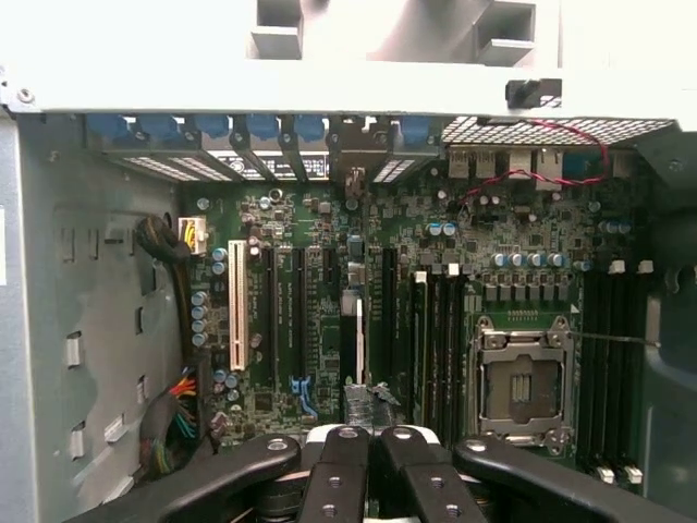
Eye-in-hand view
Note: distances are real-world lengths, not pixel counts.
The straight-line distance between the point at x=473, y=86 and the point at x=460, y=210 is 155 mm.
From the lens, the point at x=322, y=507 is about 75 mm away.
As far as I can tell, the point at x=473, y=86 is 142 mm from the camera.
Relative to the camera, the point at x=460, y=210 sits at a depth of 292 mm.
The point at x=396, y=231 sits 295 mm from the camera.
The 3D distance between the point at x=322, y=507 and the point at x=158, y=104 comes to 128 mm.
In this photo, of the point at x=468, y=317 and the point at x=158, y=104, the more distant one is the point at x=468, y=317.
In camera coordinates, the point at x=488, y=235 has a depth of 297 mm.
